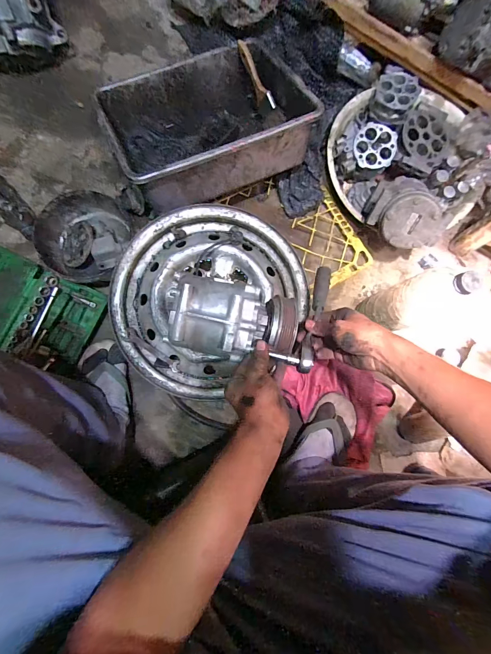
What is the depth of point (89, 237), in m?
0.68
